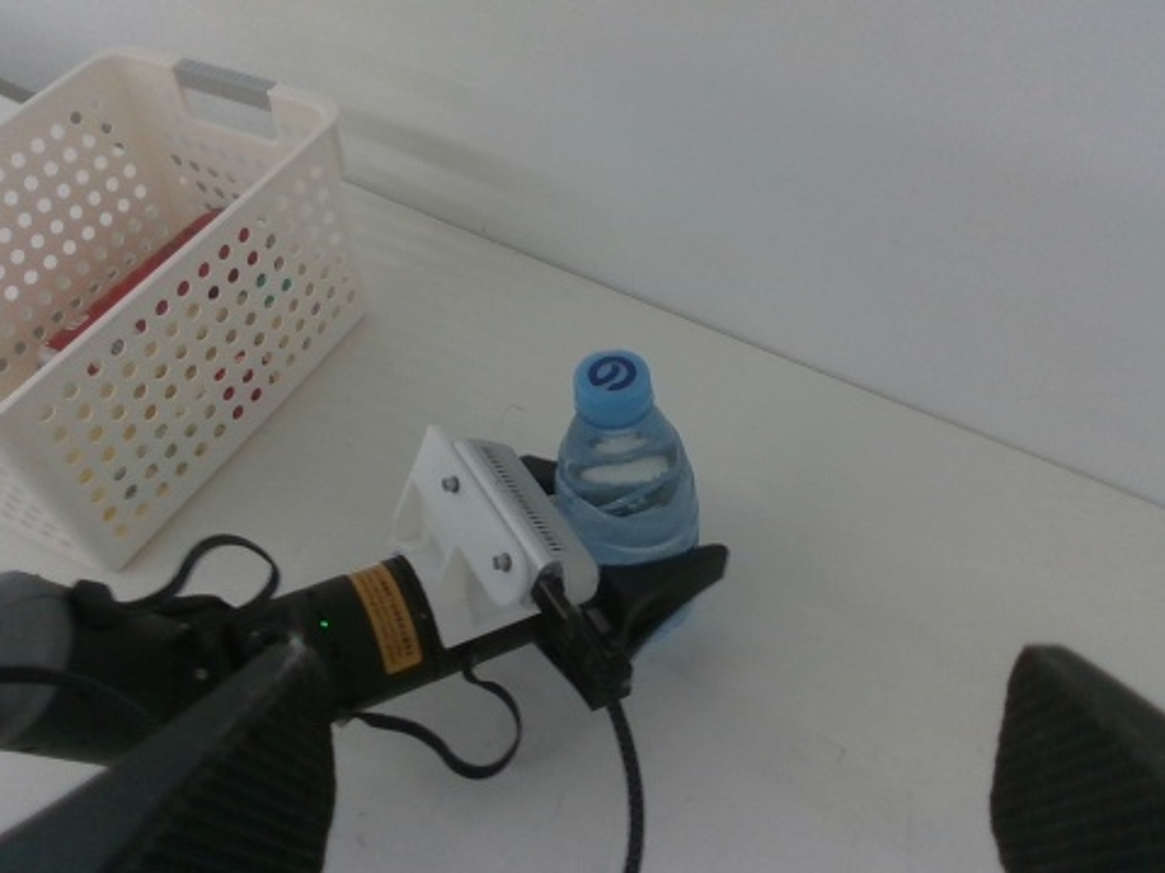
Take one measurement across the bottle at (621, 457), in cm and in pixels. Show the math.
Actual size: about 5.3 cm
Opposite edges: (558, 467), (683, 448)
Apparent size = sqrt((683 - 558)^2 + (467 - 448)^2) = 126 px
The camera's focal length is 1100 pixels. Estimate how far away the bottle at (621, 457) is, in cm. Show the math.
Distance = focal length * actual size / apparent size = 1100 * 5.3 / 126 = 46.3 cm
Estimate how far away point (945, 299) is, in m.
0.572
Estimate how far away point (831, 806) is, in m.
0.497
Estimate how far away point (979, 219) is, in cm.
52.4
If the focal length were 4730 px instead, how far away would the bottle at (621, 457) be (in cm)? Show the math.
Distance = focal length * actual size / apparent size = 4730 * 5.3 / 126 = 199.0 cm
